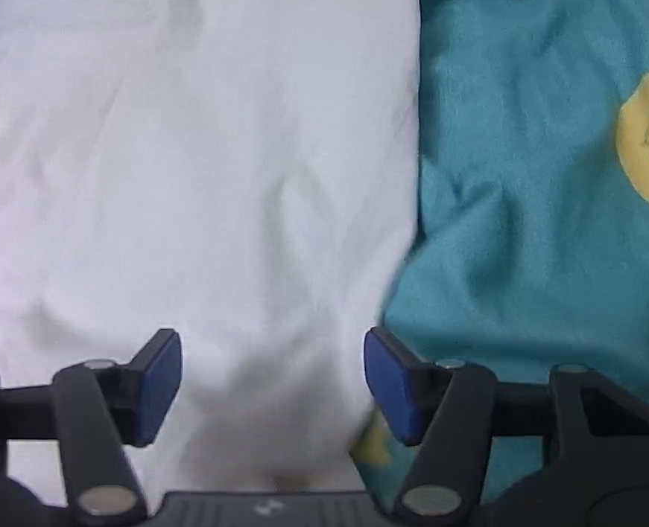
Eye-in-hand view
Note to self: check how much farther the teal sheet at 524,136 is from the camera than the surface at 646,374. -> 58 mm
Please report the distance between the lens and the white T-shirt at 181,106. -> 267 mm
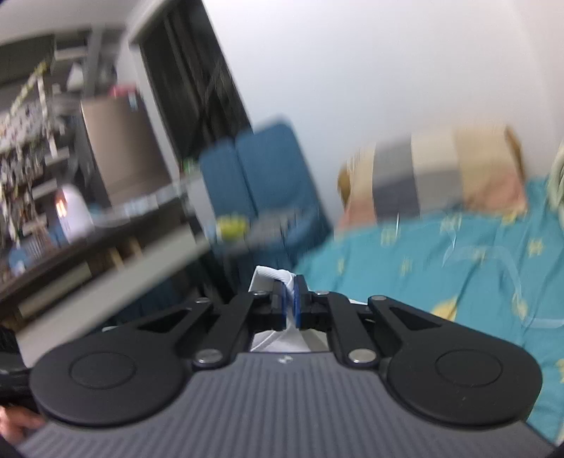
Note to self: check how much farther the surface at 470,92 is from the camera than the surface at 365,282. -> 203 mm
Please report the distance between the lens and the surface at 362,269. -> 676 mm
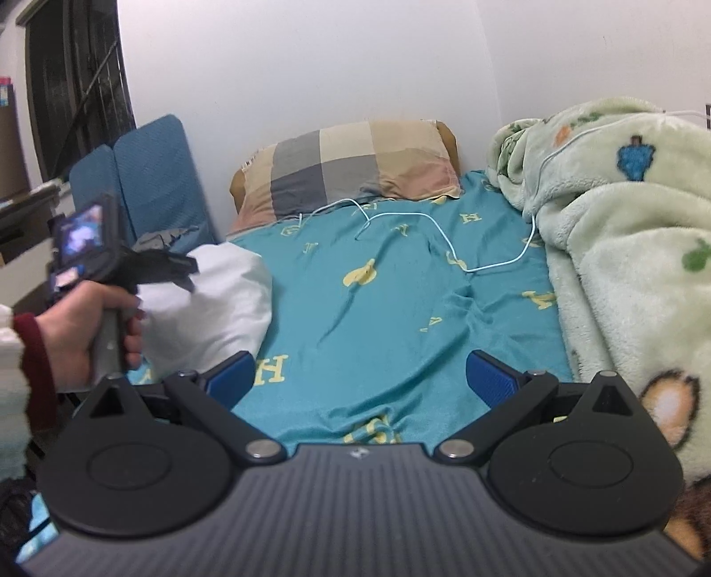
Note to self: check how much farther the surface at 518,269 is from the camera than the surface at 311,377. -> 114 mm
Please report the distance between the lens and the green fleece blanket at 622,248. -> 199 mm
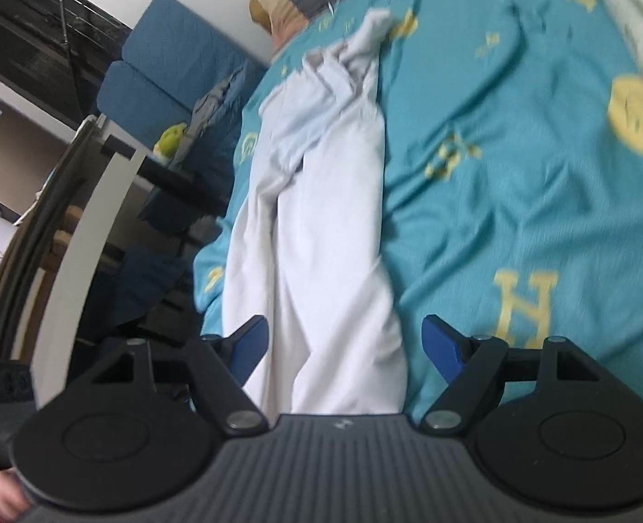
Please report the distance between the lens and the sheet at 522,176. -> 185 mm
